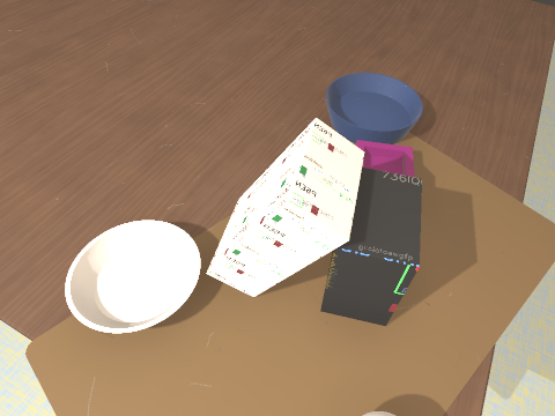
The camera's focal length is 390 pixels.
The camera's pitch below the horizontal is 51°.
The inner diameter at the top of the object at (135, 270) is 9.2 cm.
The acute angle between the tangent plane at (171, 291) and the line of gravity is 89°.
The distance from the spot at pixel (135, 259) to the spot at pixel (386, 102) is 34.2 cm.
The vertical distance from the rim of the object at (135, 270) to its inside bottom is 1.6 cm.
